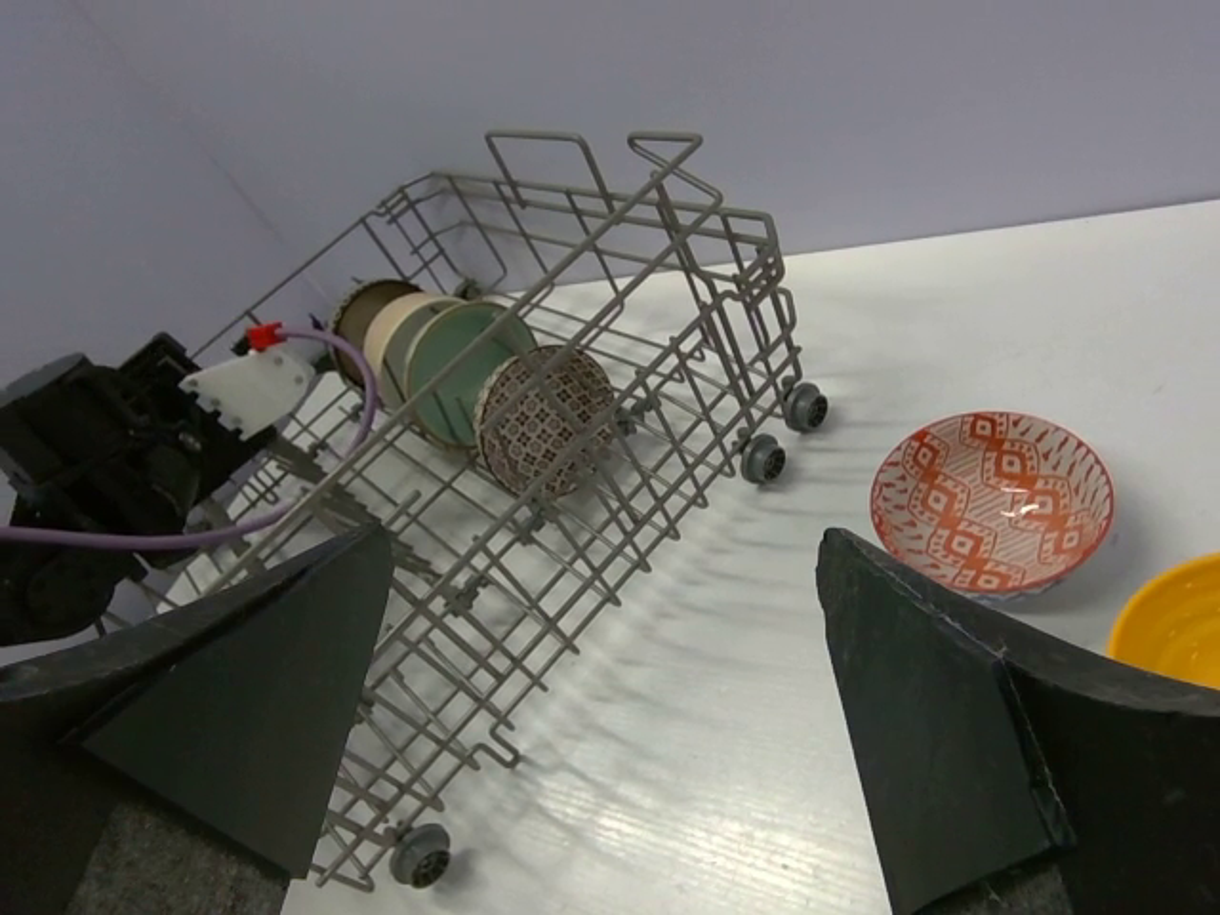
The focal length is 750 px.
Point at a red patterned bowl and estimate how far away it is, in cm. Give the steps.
Pixel: (994, 504)
Endpoints: (993, 412), (993, 595)
Apparent span = 595 - 412 = 183 px
Actual span ≈ 10.4 cm
Distance = focal length * actual span / apparent span = 750 * 10.4 / 183 = 42.6 cm
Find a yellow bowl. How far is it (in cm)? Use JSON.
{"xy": [1167, 630], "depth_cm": 31.6}
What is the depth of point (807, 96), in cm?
57.2
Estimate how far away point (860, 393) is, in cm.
55.1
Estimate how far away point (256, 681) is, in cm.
9.8
